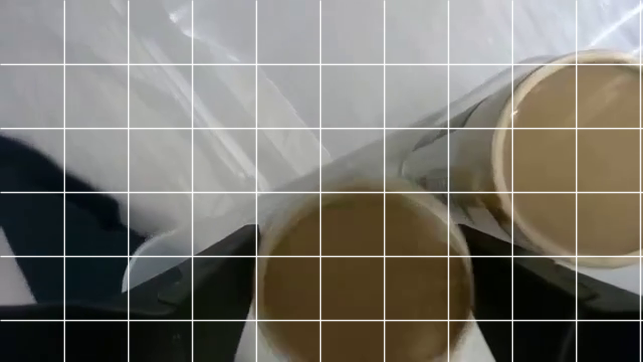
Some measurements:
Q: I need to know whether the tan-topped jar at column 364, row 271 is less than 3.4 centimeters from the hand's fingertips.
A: Yes
